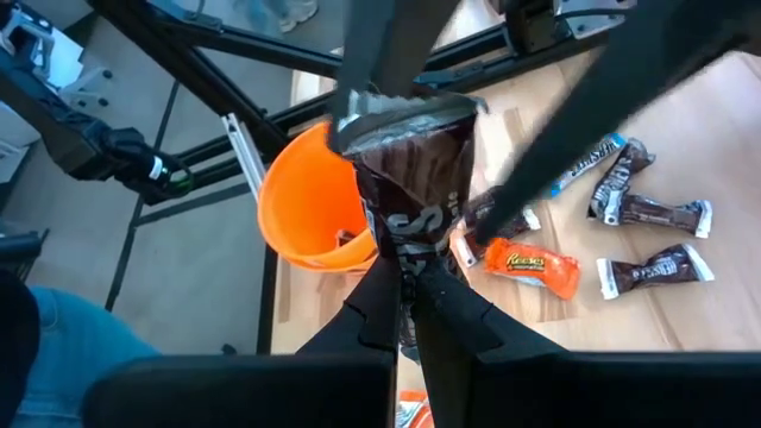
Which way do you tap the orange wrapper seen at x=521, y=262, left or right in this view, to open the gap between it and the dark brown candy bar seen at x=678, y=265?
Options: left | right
left
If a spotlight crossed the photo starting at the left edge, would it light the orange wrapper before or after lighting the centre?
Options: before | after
after
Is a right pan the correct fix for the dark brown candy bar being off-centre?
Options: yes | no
yes
